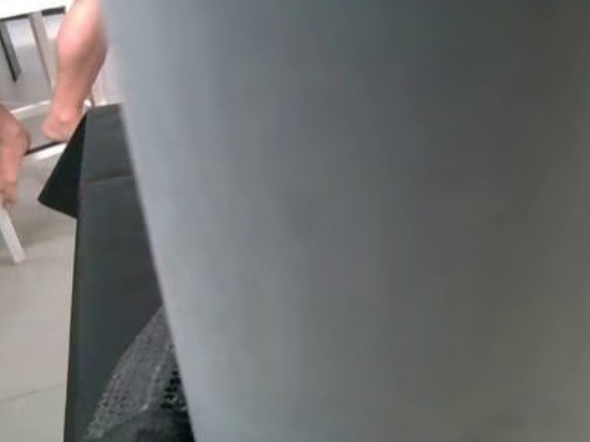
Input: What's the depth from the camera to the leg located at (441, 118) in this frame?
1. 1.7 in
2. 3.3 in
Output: 1.
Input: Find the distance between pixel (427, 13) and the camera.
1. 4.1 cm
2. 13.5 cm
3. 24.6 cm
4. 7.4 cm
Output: 1.
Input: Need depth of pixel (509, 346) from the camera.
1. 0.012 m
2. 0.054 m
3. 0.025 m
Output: 2.
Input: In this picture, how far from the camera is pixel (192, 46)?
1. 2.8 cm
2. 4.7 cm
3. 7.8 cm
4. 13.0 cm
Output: 2.
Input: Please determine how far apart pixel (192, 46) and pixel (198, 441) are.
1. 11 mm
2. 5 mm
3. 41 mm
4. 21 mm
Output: 3.
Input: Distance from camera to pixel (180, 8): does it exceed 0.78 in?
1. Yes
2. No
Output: 1.
